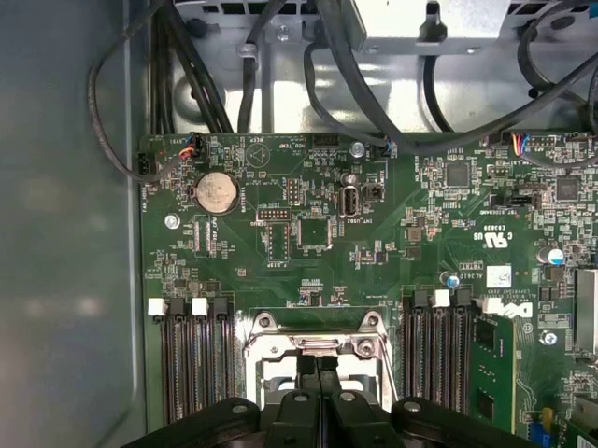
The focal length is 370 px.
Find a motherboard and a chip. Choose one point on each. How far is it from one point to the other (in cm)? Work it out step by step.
Motherboard: pixel (441, 273), depth ~ 19.2 cm
Chip: pixel (458, 172), depth ~ 19.0 cm
Gap across the image ~ 5.3 cm
Depth gap = 19.2 - 19.0 = 0.2 cm
Distance = sqrt(gap across the image**2 + depth gap**2) = sqrt(5.3**2 + 0.2**2) = 5.3 cm
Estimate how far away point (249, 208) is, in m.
0.189
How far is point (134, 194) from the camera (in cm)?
18.4
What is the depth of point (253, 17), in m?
0.193
